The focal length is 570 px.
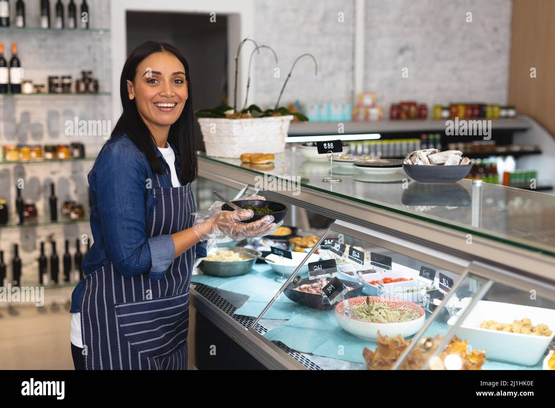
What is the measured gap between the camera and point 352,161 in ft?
9.14

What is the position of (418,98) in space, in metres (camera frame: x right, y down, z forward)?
(1.69, -1.27, 6.86)

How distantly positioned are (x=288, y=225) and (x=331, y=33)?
2630 mm

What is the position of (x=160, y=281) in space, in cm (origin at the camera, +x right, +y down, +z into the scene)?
(-42, 28, 206)

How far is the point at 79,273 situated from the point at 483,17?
5607 mm

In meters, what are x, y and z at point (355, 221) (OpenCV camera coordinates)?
(0.26, 0.06, 1.91)

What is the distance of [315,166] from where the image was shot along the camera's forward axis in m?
2.79

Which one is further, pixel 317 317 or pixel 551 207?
pixel 317 317

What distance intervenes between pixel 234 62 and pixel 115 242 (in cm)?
440

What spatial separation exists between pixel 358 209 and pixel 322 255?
43 cm

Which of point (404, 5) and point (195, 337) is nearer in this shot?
point (195, 337)

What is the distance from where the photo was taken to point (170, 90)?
1926mm

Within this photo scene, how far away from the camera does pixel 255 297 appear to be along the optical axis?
8.45 feet

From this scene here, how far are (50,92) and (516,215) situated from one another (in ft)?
14.5

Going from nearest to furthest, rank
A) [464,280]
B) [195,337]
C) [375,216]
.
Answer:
1. [464,280]
2. [375,216]
3. [195,337]

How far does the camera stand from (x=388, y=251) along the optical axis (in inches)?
81.1

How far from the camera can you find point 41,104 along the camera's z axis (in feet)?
16.9

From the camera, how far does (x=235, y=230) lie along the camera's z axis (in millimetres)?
1952

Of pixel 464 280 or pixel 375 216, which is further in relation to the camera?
pixel 375 216

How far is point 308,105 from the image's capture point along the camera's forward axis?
19.8ft

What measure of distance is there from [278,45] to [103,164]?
4.56m

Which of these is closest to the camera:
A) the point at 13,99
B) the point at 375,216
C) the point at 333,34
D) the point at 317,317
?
the point at 375,216

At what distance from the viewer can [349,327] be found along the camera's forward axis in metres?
2.03
